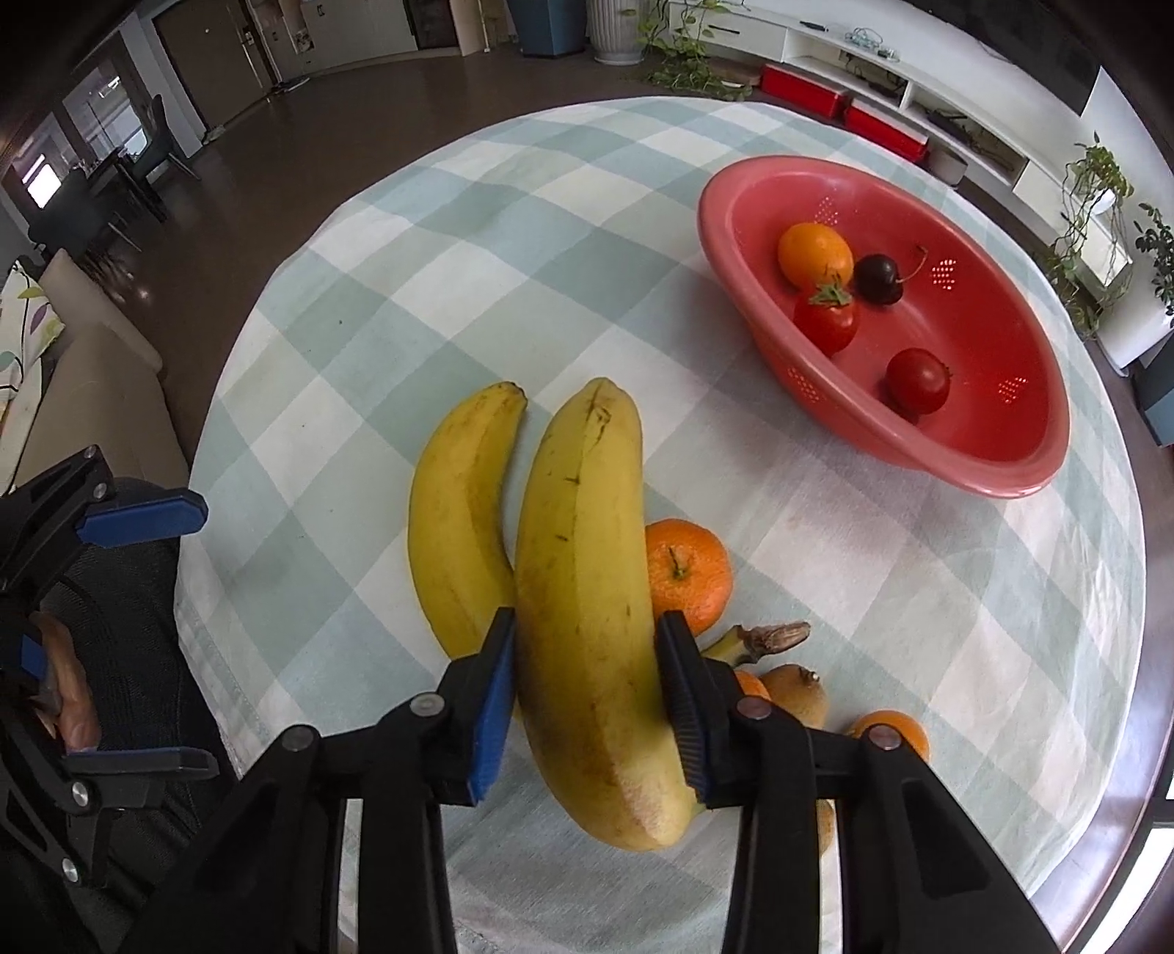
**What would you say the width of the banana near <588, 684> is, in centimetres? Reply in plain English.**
The real width of the banana near <588, 684> is roughly 3 centimetres.

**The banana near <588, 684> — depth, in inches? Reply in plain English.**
The banana near <588, 684> is at a depth of 4 inches.

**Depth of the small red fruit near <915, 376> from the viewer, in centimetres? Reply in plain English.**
The small red fruit near <915, 376> is at a depth of 15 centimetres.

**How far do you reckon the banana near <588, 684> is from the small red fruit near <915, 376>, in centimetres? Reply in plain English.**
The distance from the banana near <588, 684> to the small red fruit near <915, 376> is 18 centimetres.

